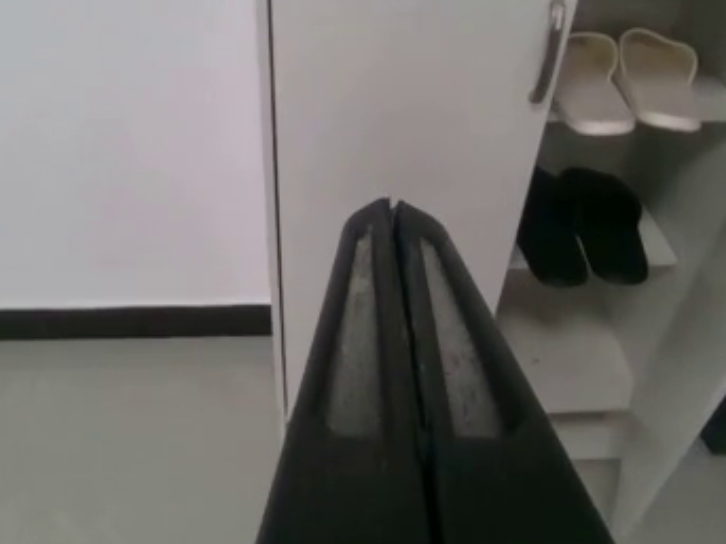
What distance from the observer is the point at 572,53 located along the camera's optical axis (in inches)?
28.10

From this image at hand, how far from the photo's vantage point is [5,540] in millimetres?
908

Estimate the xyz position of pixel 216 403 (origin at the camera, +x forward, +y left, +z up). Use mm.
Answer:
(1065, 226, -202)

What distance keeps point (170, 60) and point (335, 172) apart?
32.9cm

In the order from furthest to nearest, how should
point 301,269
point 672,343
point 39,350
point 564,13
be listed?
point 39,350 > point 672,343 > point 301,269 > point 564,13

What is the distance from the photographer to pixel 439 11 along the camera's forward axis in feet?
1.72

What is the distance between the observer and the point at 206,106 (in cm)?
86.2

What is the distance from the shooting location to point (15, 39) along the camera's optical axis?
77.9 centimetres

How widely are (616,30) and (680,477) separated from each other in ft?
2.13

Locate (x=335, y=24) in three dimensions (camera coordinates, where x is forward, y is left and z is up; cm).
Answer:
(52.0, 2.1, 18.8)

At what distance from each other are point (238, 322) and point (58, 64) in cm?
49.2

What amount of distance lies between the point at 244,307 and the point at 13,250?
35.3 cm

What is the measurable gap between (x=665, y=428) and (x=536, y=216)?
327 mm

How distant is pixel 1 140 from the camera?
865 millimetres

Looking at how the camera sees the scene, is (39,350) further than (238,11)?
Yes

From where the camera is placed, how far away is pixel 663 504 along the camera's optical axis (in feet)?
3.34

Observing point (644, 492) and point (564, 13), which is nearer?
point (564, 13)

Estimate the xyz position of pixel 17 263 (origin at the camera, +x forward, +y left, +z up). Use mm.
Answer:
(1011, 514, 13)

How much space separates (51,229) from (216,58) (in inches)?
14.49

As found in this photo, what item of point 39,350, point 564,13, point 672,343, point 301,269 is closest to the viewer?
point 564,13

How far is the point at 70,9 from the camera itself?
30.01 inches

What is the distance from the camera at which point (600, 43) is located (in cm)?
71.3

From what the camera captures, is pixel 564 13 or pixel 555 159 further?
pixel 555 159
